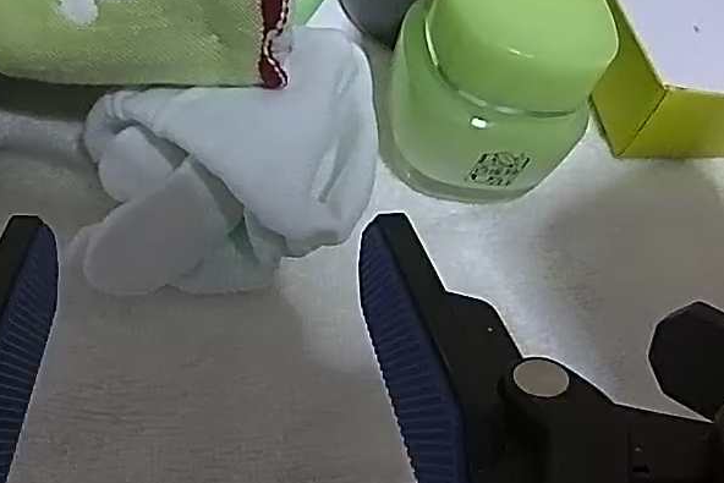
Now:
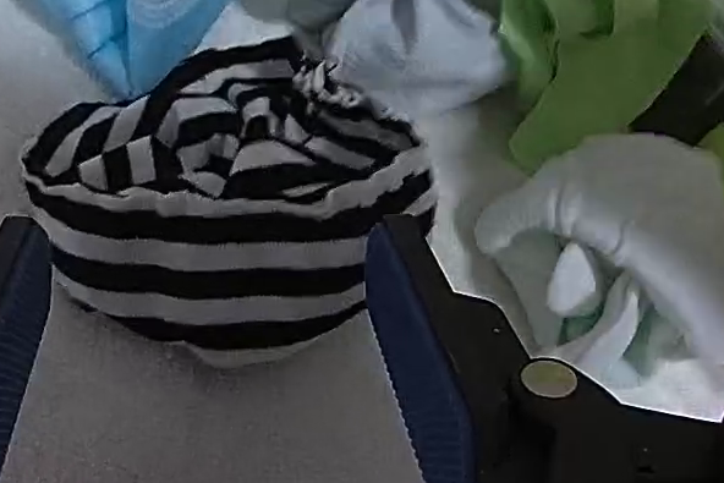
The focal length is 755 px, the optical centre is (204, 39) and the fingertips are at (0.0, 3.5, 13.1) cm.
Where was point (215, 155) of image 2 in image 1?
out of view
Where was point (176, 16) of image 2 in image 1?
out of view
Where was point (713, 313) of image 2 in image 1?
[290, 187]
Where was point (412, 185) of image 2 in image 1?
out of view
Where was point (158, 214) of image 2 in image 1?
out of view
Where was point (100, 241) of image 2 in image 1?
out of view
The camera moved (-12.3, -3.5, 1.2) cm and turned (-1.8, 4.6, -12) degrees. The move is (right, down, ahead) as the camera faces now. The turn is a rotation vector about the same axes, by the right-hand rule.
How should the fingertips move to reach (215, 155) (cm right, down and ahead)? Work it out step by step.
In image 1: out of view, so can't triangulate
Depth ~ 14.9 cm
Right of the camera = (x - centre x) * depth / focal length = (215 - 204) * 14.9 / 755 = 0.2 cm
Down from the camera = (y - centre y) * depth / focal length = (155 - 39) * 14.9 / 755 = 2.3 cm
From the fingertips = (right, down, depth) - fingertips = (0.2, 2.3, 14.9) - (0.0, 3.5, 13.1) = (0.2, -1.2, 1.8) cm
Would the fingertips close on that exact spot? no
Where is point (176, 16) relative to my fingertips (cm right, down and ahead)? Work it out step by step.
In image 1: out of view, so can't triangulate
Depth ~ 17.0 cm
Right of the camera = (x - centre x) * depth / focal length = (176 - 204) * 17.0 / 755 = -0.6 cm
Down from the camera = (y - centre y) * depth / focal length = (16 - 39) * 17.0 / 755 = -0.5 cm
From the fingertips = (right, down, depth) - fingertips = (-0.6, -0.5, 17.0) - (0.0, 3.5, 13.1) = (-0.6, -4.0, 3.9) cm
Would the fingertips close on that exact spot? no
